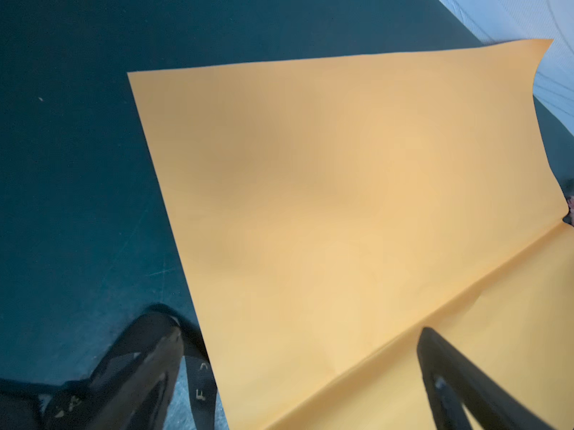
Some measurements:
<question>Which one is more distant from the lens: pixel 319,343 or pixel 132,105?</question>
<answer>pixel 319,343</answer>
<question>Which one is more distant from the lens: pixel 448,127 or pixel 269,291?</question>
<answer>pixel 448,127</answer>
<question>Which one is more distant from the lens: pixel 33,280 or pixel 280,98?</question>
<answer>pixel 280,98</answer>
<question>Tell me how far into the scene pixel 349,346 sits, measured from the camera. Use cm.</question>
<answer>23.2 cm</answer>
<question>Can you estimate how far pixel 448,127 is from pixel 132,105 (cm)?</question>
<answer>34.0 cm</answer>
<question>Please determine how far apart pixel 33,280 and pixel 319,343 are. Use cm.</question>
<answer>21.3 cm</answer>
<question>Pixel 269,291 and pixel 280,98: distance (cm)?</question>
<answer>16.4 cm</answer>
